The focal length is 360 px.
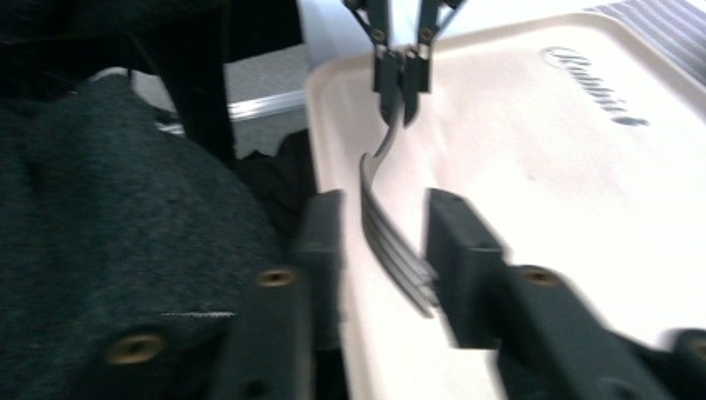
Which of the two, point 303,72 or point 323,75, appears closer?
point 323,75

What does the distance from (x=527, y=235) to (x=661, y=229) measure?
7.2cm

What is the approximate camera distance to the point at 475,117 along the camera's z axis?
0.268m

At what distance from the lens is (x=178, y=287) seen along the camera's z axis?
170mm

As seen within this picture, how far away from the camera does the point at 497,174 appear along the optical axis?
237 mm

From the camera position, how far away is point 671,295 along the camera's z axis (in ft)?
0.591

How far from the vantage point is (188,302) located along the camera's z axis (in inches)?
6.59

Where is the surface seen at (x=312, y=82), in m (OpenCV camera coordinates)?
(-0.034, -0.099, 0.305)

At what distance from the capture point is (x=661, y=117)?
245 mm

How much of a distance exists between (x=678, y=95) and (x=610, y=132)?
0.200 ft

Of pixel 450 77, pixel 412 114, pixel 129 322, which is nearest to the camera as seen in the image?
pixel 129 322

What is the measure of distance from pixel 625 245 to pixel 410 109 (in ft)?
0.460

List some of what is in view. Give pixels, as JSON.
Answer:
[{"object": "metal fork", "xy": [397, 250]}]

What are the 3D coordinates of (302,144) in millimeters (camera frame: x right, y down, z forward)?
(-53, -59, 387)

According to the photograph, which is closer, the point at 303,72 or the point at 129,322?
the point at 129,322

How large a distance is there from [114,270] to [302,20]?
1.025 feet

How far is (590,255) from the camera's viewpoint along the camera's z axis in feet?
0.647

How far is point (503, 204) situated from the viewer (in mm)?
223
